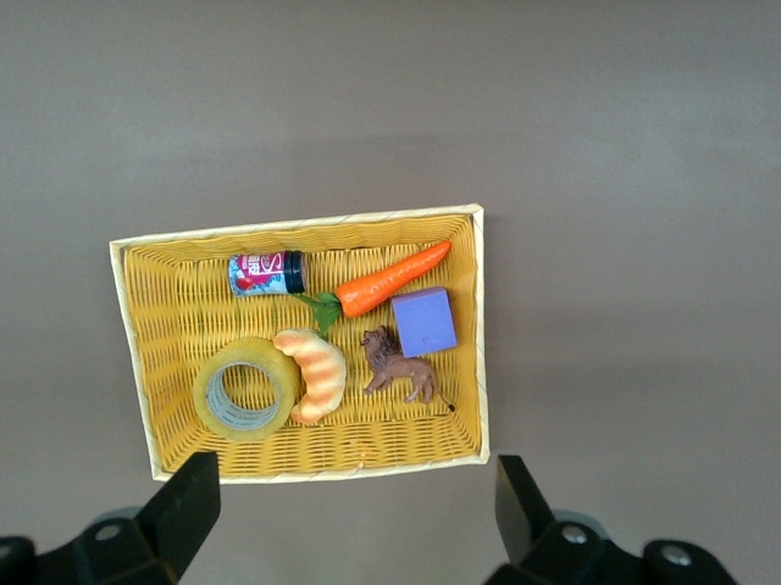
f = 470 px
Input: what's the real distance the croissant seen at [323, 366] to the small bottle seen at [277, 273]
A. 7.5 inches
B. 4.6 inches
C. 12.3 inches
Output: B
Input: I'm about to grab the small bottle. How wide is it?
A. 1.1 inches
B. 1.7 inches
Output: B
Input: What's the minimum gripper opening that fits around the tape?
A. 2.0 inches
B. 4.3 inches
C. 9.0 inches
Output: B
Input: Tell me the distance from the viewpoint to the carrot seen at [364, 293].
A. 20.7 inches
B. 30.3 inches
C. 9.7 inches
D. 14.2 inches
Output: A
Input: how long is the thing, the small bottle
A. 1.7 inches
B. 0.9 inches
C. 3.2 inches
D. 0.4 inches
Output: C
